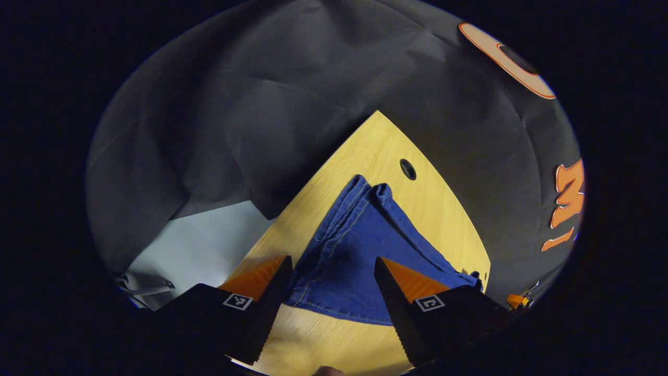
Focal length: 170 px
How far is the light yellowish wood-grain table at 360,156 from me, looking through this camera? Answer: 10.6 inches
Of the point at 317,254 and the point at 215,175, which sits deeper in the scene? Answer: the point at 215,175
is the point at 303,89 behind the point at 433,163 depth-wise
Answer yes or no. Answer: no
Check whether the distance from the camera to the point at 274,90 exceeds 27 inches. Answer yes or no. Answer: no
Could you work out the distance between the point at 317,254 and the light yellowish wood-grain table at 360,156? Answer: 7.3 inches
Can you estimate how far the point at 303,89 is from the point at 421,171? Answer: 14.5 inches
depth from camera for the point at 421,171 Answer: 14.7 inches
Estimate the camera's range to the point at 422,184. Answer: 13.8 inches
